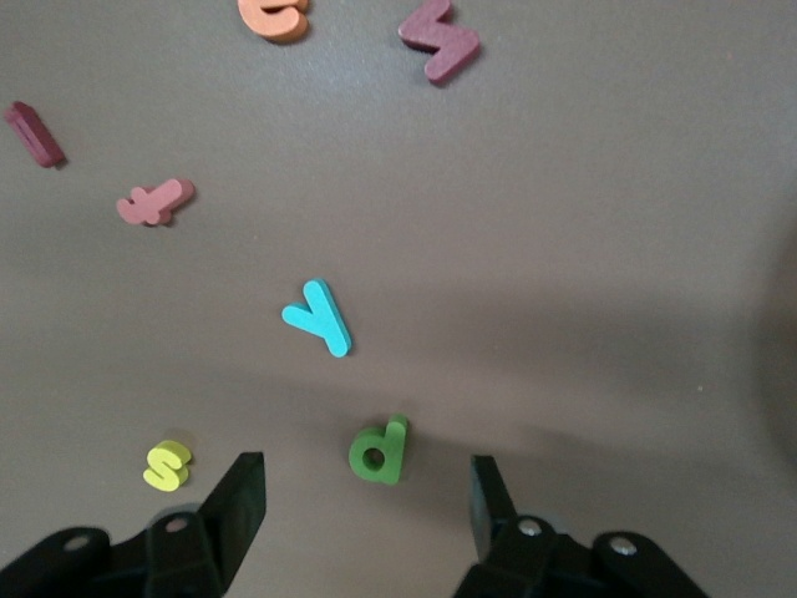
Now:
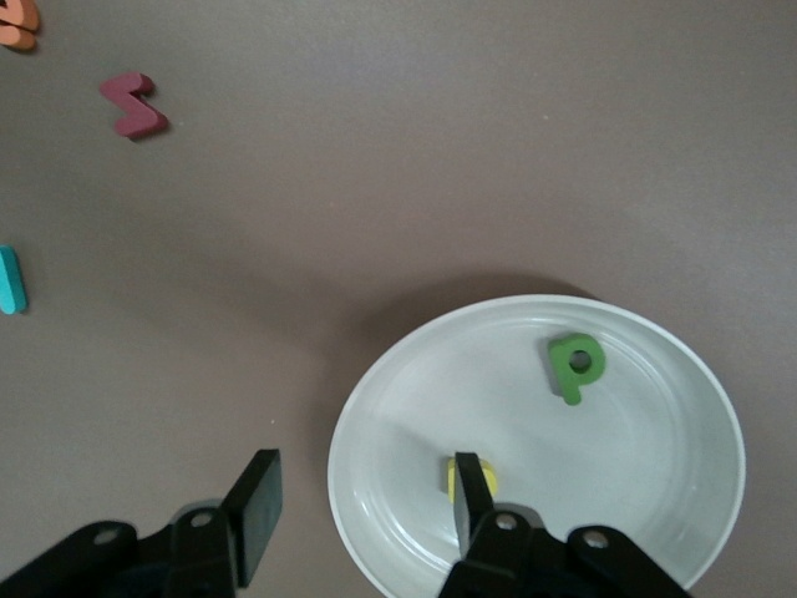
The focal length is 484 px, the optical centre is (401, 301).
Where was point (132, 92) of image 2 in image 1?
[440, 19]
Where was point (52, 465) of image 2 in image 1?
[418, 532]
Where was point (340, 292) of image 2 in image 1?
[765, 173]
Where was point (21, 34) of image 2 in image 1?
[299, 17]
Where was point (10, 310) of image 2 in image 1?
[342, 351]
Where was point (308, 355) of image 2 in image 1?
[735, 279]
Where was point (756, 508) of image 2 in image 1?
out of view
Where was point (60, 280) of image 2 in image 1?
[385, 298]
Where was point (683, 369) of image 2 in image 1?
out of view
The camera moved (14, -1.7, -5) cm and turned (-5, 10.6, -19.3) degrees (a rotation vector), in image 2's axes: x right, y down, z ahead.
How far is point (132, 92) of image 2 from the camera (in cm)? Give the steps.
Match in image 1: (440, 19)
Lens distortion: small
Without the rotation = (440, 19) rotated by (5, -10.6, 19.3) degrees = (454, -19)
Disparity in x = 454 - 132 = 322 px
Pixels from centre = 454 - 401 = 53 px
Depth = (focal length * move right - pixels from centre * move ahead) / disparity = (484 * 14 - 53 * (-5)) / 322 = (6776 - (-265)) / 322 = 7041 / 322 = 21.9 cm
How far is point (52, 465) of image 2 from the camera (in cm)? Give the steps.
Match in image 1: (418, 532)
Lens distortion: small
Without the rotation = (418, 532) rotated by (5, -10.6, 19.3) degrees = (261, 466)
Disparity in x = 261 - 52 = 209 px
Pixels from centre = 261 - 401 = -140 px
Depth = (focal length * move right - pixels from centre * move ahead) / disparity = (484 * 14 - (-140) * (-5)) / 209 = (6776 - 700) / 209 = 6076 / 209 = 29.1 cm
